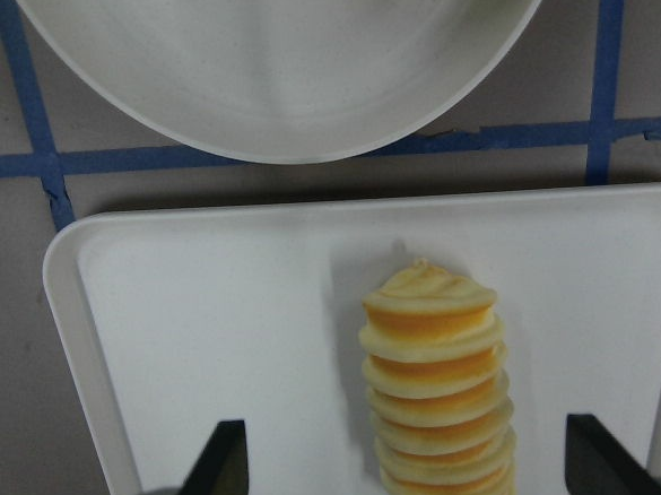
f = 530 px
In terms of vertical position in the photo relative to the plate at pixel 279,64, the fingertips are further down.
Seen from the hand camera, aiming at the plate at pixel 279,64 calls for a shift up.
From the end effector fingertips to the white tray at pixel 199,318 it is 132 millimetres.
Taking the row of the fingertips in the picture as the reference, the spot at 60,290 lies above it.
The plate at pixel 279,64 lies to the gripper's left.
